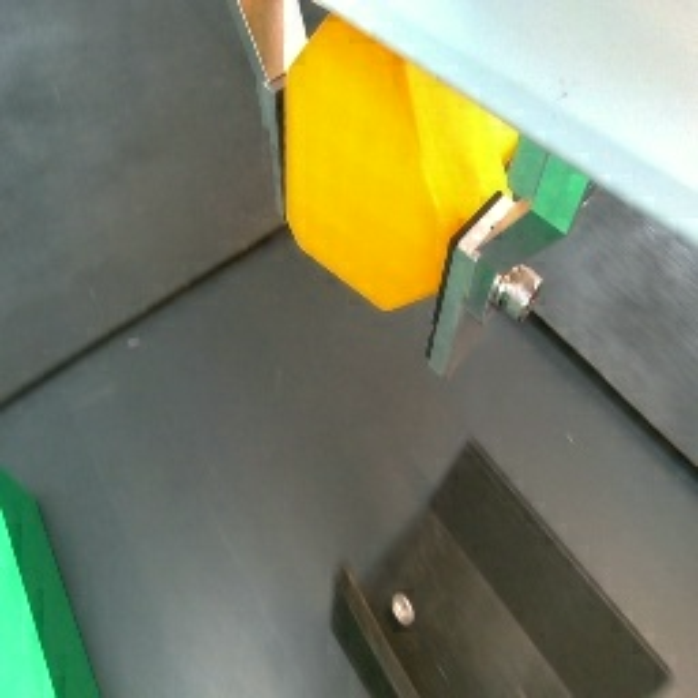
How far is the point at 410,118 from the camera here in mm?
120

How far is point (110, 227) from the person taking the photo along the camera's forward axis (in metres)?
0.294

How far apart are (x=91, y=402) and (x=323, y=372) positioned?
15.6 centimetres

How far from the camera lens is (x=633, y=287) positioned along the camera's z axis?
0.294 metres

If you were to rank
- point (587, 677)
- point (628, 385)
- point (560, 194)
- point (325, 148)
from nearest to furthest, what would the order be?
point (560, 194) < point (325, 148) < point (587, 677) < point (628, 385)

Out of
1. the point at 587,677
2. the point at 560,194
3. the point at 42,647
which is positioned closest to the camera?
the point at 560,194

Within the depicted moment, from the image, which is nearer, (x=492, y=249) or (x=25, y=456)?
(x=492, y=249)

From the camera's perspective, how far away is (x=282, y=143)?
155 mm

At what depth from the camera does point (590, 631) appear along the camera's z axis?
208mm

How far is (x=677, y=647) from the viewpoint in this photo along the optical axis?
0.232m

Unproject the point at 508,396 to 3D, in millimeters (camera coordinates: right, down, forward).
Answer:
(119, 24, 302)

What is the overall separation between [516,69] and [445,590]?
21.3 centimetres

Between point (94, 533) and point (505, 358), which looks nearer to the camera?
point (94, 533)

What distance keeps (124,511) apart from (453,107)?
0.239m

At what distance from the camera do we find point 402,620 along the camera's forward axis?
0.720 feet

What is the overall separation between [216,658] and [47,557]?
0.099 meters

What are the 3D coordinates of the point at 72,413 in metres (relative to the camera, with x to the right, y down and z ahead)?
(-0.176, 0.030, 0.277)

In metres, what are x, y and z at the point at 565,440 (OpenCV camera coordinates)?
(0.152, 0.045, 0.288)

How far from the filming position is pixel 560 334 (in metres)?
0.316

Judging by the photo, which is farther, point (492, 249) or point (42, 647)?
point (42, 647)

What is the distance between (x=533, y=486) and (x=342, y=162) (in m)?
0.212

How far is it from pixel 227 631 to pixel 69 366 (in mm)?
178

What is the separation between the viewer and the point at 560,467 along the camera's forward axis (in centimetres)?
27.8
